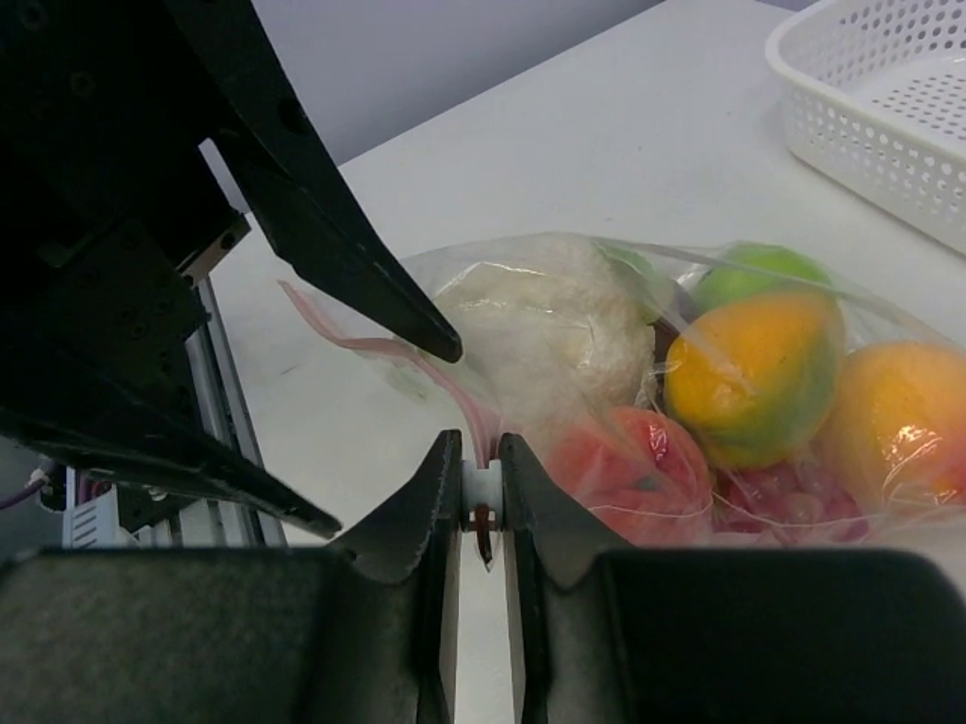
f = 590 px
The real width of the mango seen at (752, 370) is roughly 70 millimetres.
The bag seen at (729, 395) has a depth from the camera of 241 millimetres.
In camera coordinates, the mango seen at (752, 370) has a depth of 243 millimetres.
